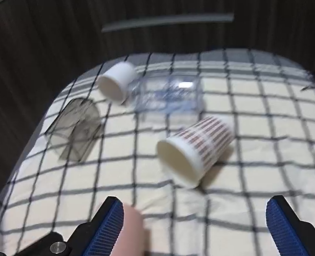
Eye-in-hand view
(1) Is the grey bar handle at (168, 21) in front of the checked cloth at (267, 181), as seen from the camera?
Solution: No.
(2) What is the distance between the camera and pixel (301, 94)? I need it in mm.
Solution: 390mm.
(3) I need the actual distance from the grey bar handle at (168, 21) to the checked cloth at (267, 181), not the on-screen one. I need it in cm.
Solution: 85.5cm.
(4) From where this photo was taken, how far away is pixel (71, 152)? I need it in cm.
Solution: 39.6cm.
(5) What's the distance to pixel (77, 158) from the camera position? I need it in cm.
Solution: 37.4cm.
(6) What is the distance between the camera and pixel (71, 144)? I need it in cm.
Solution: 34.7cm.
